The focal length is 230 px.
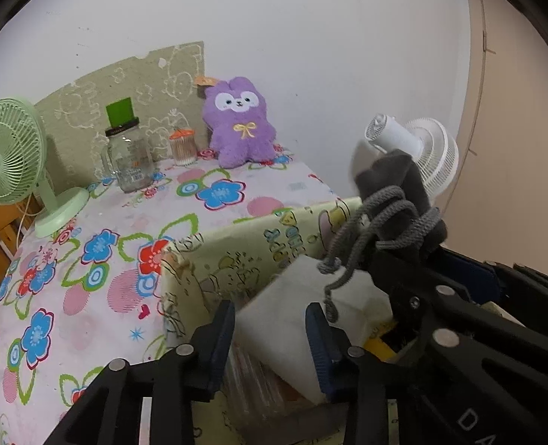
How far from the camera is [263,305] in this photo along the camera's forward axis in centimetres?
13.2

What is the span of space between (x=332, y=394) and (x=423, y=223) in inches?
3.02

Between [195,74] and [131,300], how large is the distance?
48.5 cm

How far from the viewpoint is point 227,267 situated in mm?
165

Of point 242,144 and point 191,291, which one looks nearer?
point 191,291

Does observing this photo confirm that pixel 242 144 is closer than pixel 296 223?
No

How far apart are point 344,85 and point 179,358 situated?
2.328ft

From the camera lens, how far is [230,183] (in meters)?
0.401

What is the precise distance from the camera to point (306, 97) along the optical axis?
55.8 cm

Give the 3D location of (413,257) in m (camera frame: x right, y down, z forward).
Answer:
(0.062, 0.014, 0.088)

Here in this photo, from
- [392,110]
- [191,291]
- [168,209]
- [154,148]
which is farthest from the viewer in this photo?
[392,110]

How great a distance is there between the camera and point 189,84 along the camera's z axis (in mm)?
441

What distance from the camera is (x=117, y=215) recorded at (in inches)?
13.54

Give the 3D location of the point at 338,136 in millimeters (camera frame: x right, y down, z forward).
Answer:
(201, -270, 665)

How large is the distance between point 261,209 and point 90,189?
45.4 centimetres

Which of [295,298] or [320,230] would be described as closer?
[295,298]

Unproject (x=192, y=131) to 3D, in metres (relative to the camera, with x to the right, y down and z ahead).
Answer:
(-0.164, -0.189, 0.425)

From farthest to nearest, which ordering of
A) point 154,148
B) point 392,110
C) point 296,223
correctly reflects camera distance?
point 392,110 > point 154,148 > point 296,223

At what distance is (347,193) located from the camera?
0.822 m

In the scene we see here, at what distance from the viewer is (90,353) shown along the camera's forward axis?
6.11 inches

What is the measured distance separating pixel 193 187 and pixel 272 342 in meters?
0.344

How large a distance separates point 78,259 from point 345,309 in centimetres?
37.1

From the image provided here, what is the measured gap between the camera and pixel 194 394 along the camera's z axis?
0.056 meters
